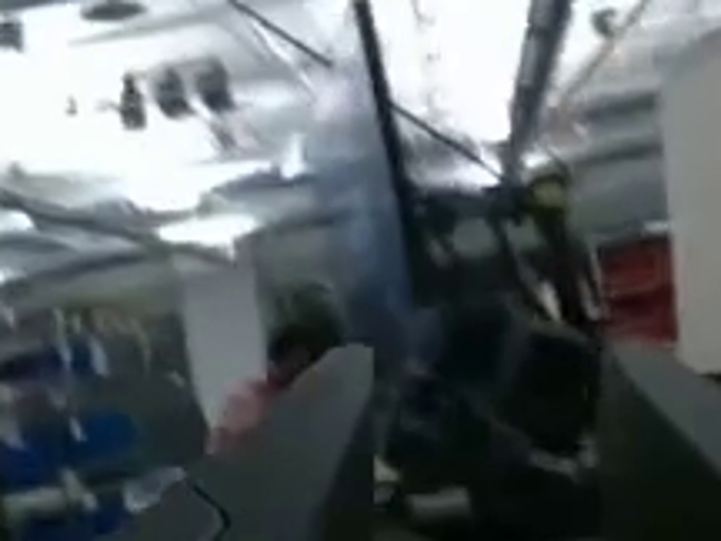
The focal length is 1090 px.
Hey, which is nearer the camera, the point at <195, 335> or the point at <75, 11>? the point at <75, 11>
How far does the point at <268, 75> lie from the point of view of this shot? 497 cm
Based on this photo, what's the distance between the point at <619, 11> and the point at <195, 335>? 232 cm
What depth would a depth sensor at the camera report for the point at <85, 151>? 480 cm
